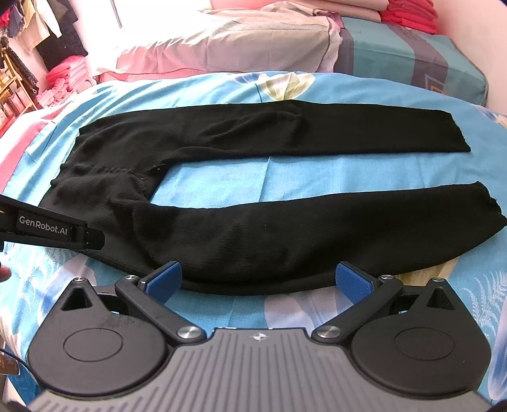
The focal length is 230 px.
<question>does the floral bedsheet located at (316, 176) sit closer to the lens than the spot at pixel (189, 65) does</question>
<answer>yes</answer>
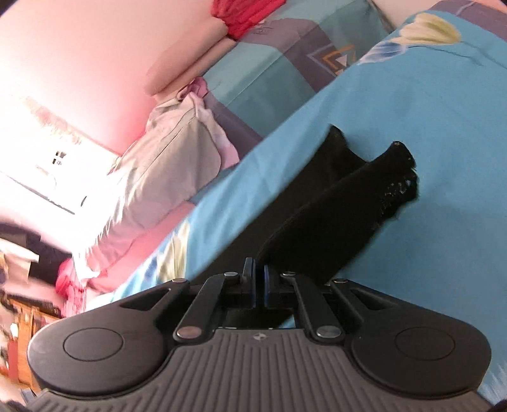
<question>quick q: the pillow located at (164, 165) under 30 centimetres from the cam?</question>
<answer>no</answer>
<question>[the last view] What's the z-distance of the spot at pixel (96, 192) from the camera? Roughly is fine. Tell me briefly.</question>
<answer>Roughly 118 centimetres.</answer>
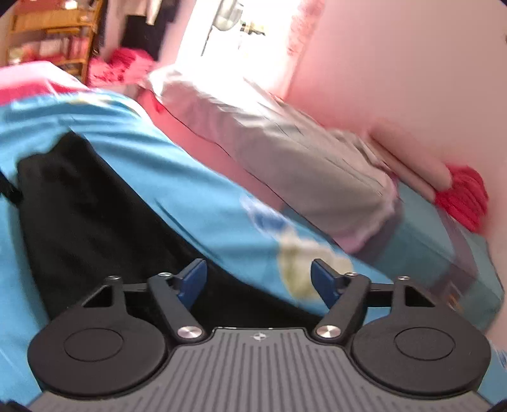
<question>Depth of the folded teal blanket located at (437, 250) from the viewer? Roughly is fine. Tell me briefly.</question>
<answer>Approximately 61 centimetres.</answer>
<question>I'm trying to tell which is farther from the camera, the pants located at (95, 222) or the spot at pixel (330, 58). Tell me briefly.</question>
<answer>the spot at pixel (330, 58)</answer>
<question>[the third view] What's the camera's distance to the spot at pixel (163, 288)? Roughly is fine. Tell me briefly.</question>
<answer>8 centimetres, roughly.</answer>
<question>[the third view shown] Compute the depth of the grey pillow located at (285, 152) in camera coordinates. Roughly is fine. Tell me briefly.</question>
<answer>The camera is 75 centimetres from the grey pillow located at (285, 152).</answer>
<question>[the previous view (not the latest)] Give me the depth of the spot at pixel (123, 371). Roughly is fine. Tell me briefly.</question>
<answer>Maybe 4 centimetres.</answer>
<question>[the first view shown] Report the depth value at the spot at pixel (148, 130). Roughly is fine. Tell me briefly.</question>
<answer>It's 40 centimetres away.</answer>
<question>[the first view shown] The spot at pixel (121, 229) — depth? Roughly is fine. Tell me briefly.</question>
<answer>Roughly 29 centimetres.</answer>
